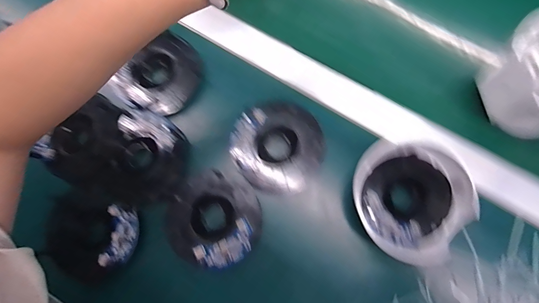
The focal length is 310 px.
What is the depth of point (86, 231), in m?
0.323
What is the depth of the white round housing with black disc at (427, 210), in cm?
32.7
